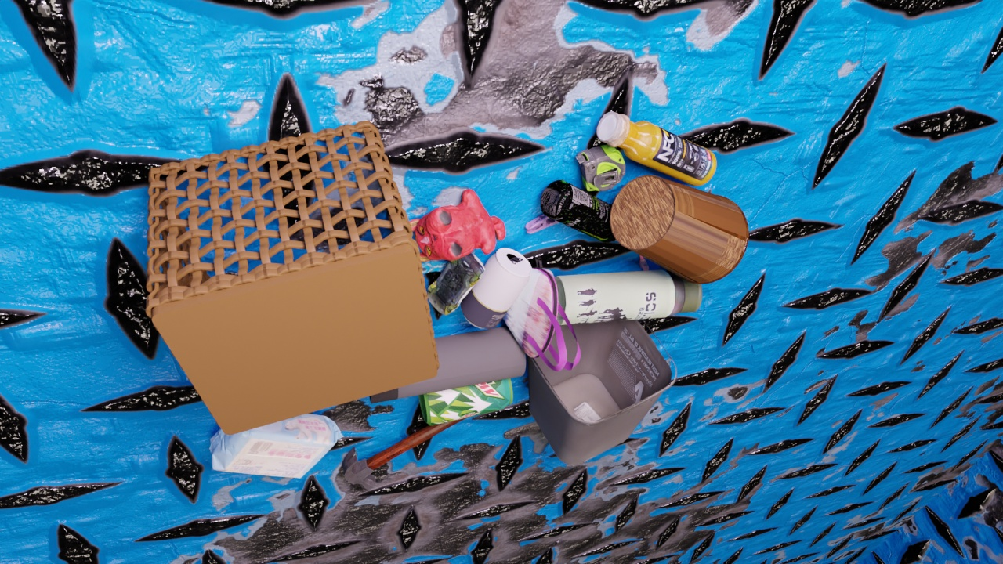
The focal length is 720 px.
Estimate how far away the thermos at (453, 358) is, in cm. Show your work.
Edges: (370, 396), (526, 367)
Physical size parallel to the image plane ~ 24.4 cm
Apparent size = sqrt((526 - 370)**2 + (396 - 367)**2) = 159 px
Distance = focal length * physical size / apparent size = 720 * 24.4 / 159 = 110.5 cm
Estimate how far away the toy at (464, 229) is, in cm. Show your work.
Edges: (426, 258), (495, 216)
Physical size parallel to the image plane ~ 10.6 cm
Apparent size = sqrt((495 - 426)**2 + (258 - 216)**2) = 81 px
Distance = focal length * physical size / apparent size = 720 * 10.6 / 81 = 94.2 cm
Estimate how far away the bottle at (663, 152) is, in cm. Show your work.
Edges: (599, 122), (714, 173)
Physical size parallel to the image plane ~ 16.5 cm
Apparent size = sqrt((714 - 599)**2 + (173 - 122)**2) = 126 px
Distance = focal length * physical size / apparent size = 720 * 16.5 / 126 = 94.3 cm
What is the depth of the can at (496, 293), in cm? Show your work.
Edges: (519, 253), (472, 325)
Physical size parallel to the image plane ~ 12.4 cm
Apparent size = sqrt((519 - 472)**2 + (325 - 253)**2) = 86 px
Distance = focal length * physical size / apparent size = 720 * 12.4 / 86 = 103.8 cm
